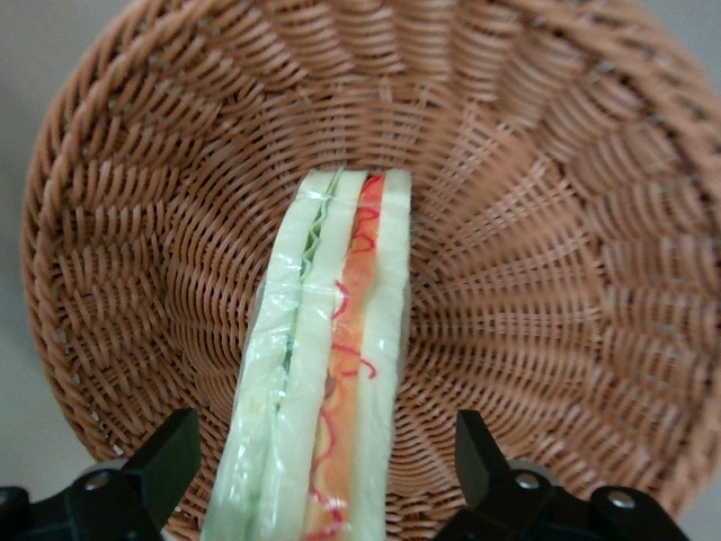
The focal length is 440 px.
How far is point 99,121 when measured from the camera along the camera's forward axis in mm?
167

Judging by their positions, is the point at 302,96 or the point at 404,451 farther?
the point at 404,451

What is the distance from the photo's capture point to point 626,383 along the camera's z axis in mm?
189

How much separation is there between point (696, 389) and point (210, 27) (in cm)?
22.3

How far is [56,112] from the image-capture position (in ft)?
0.531

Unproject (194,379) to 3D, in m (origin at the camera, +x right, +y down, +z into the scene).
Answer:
(-0.094, 0.057, 0.242)

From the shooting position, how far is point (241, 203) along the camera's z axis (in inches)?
8.30

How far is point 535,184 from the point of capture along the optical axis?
184 millimetres

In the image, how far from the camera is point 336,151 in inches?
7.79

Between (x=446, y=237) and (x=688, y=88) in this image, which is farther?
(x=446, y=237)

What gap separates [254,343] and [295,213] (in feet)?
0.172

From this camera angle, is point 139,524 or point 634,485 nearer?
point 139,524

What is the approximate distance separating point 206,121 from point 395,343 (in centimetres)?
13.1

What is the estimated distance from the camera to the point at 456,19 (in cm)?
14.8

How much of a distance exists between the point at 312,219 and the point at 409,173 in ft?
0.178

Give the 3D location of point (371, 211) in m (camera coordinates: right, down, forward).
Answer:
(0.003, -0.024, 0.161)

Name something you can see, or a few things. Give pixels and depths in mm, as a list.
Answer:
- sandwich (327,372): 131 mm

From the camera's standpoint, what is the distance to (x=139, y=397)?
226 millimetres
